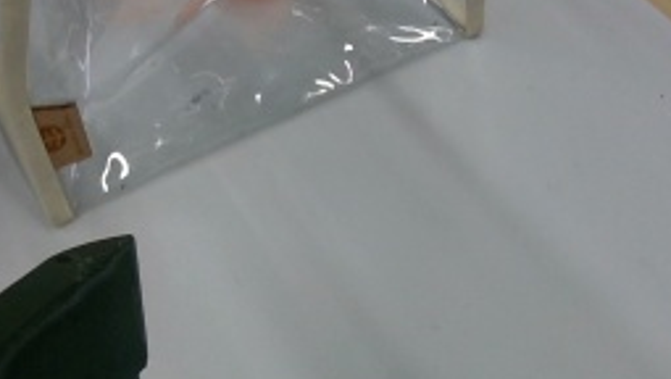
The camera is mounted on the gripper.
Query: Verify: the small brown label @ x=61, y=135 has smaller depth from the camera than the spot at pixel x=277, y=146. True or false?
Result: True
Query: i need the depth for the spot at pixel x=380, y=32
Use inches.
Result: 13.2 inches
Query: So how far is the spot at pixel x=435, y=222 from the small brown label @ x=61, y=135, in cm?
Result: 17.1 centimeters
